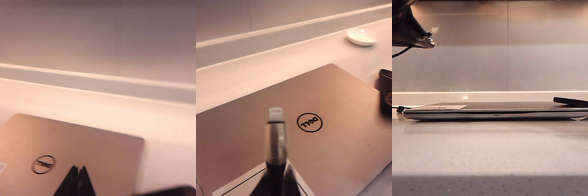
Query: Which object lies further away from the lens, pixel (x=47, y=110) or pixel (x=0, y=165)?
Result: That's pixel (x=47, y=110).
Query: Could you work out the distance between pixel (x=0, y=165) and pixel (x=103, y=57)? Answer in cm.
Result: They're about 34.1cm apart.
Query: How far off is pixel (x=103, y=57) from whoever took this picture? Answer in cm.
Result: The camera is 52.2cm from pixel (x=103, y=57).
Query: What's the camera depth reading for pixel (x=120, y=121)? Answer in cm.
Result: 46.3cm from the camera.
Query: What's the depth to pixel (x=74, y=43)? Answer in cm.
Result: The camera is 53.1cm from pixel (x=74, y=43).
